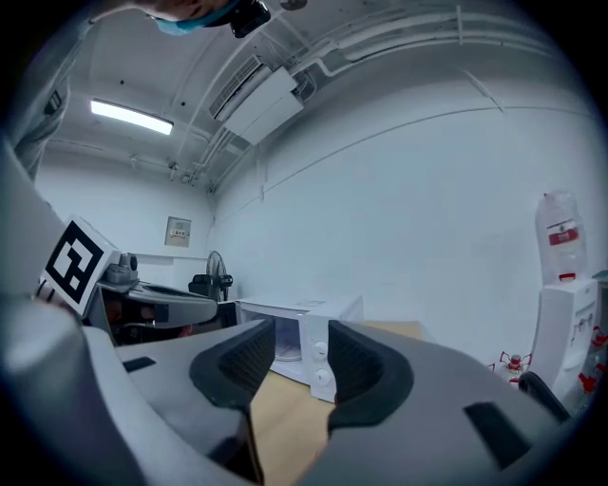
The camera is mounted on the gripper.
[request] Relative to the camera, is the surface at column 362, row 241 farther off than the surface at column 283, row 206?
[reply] no
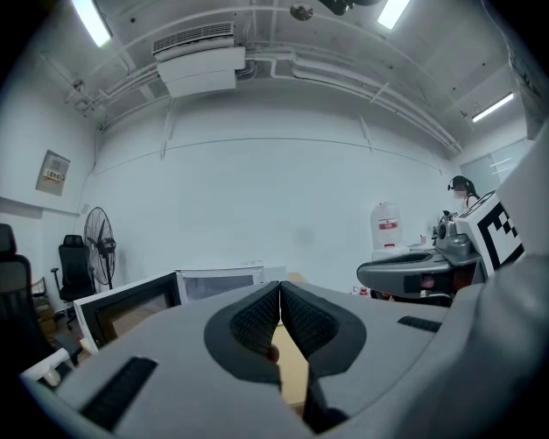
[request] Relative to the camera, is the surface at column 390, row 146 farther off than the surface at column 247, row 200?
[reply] yes
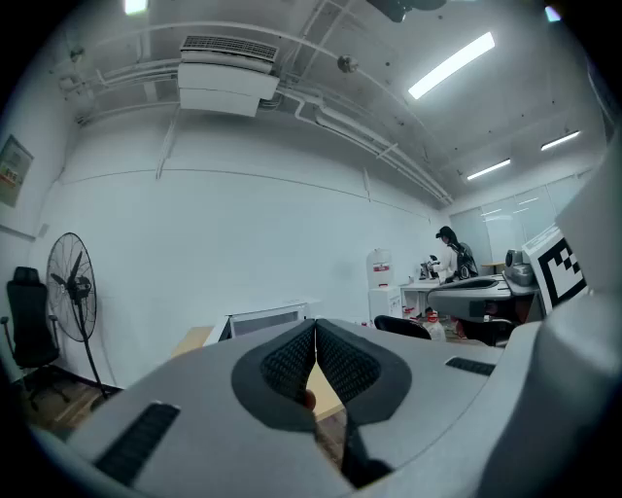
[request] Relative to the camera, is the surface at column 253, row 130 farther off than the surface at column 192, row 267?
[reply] yes
